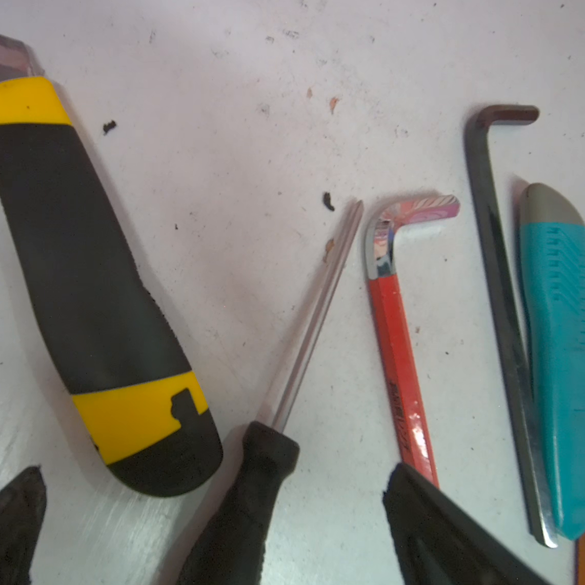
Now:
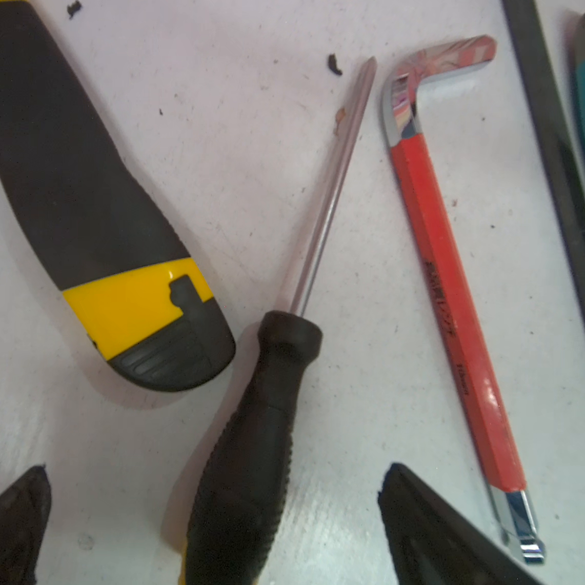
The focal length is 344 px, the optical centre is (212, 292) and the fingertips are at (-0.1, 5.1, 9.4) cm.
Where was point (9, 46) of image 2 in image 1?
[51, 167]
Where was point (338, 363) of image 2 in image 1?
[309, 467]
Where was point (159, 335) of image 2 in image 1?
[158, 446]
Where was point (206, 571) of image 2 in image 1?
out of view
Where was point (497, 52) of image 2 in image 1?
[460, 209]
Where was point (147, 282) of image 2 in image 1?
[153, 395]
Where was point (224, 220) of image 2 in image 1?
[222, 329]
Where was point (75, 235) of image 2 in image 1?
[92, 347]
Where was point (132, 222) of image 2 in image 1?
[144, 339]
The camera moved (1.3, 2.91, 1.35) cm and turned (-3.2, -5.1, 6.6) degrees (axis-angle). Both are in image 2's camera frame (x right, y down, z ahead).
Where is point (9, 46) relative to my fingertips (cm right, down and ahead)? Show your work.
Same point in image 1: (51, 167)
Lens distortion: small
Corrected for the turn = (51, 167) rotated by (3.2, 5.1, -6.6) degrees = (70, 168)
Shift in y = 168 - 46 = 122 px
Pixels from centre = 168 - 292 = -124 px
Depth = (focal length * move down - pixels from centre * move ahead) / shift = (344 * 2.91 - (-124) * 1.35) / 122 = (1001.04 - (-167.4)) / 122 = 1168.44 / 122 = 9.6 cm
Right of the camera ≈ -5.7 cm
Down from the camera ≈ -6.4 cm
Offset = (right, down, depth) - fingertips = (-5.7, -6.4, 9.6) - (-0.1, 5.1, 9.4) = (-5.6, -11.5, 0.2) cm
Is that point where the fingertips would close? no
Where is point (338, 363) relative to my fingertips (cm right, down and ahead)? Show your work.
Same point in image 1: (309, 467)
Lens distortion: small, but non-square pixels can throw off triangulation
Depth ≈ 12.7 cm
Right of the camera = (x - centre x) * depth / focal length = (338 - 212) * 12.7 / 344 = 4.7 cm
Down from the camera = (y - centre y) * depth / focal length = (363 - 292) * 12.7 / 344 = 2.6 cm
Offset = (right, down, depth) - fingertips = (4.7, 2.6, 12.7) - (-0.1, 5.1, 9.4) = (4.8, -2.5, 3.3) cm
Is that point where the fingertips would close? no
